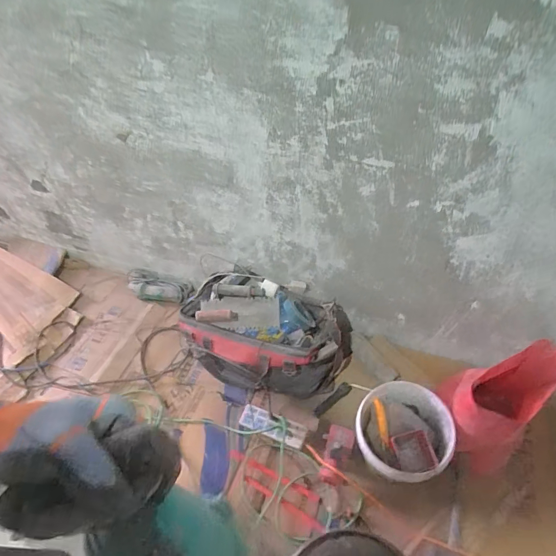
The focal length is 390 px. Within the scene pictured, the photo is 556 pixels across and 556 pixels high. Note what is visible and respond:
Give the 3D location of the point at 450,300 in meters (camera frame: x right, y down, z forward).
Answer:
(0.529, 0.070, 1.183)

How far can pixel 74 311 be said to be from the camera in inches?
63.24

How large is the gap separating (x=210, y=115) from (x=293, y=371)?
78.9 centimetres

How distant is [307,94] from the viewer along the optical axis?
86.8 centimetres

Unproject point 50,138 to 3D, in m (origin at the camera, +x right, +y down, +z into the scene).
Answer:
(-0.739, -0.454, 1.256)

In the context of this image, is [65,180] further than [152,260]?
No

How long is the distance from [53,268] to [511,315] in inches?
73.18

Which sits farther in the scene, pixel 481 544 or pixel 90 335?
pixel 90 335

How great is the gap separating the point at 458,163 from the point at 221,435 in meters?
1.06

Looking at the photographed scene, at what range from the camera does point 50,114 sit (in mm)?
1178

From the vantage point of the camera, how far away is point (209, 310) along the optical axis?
1.26m

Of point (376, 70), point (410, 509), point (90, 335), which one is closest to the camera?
point (376, 70)

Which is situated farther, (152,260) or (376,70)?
(152,260)

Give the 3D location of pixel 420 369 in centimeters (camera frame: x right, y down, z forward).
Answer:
(46.2, 29.8, 125.5)

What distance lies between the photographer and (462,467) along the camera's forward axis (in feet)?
3.55

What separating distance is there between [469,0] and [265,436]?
1207mm

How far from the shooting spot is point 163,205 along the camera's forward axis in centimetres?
134.8

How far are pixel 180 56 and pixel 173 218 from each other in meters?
0.59

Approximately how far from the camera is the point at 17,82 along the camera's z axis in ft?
3.68

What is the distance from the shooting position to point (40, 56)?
3.356 feet

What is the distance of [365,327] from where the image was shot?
1407 millimetres

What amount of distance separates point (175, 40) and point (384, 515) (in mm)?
1316

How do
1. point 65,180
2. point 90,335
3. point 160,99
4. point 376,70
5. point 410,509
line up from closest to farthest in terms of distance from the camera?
1. point 376,70
2. point 160,99
3. point 410,509
4. point 65,180
5. point 90,335
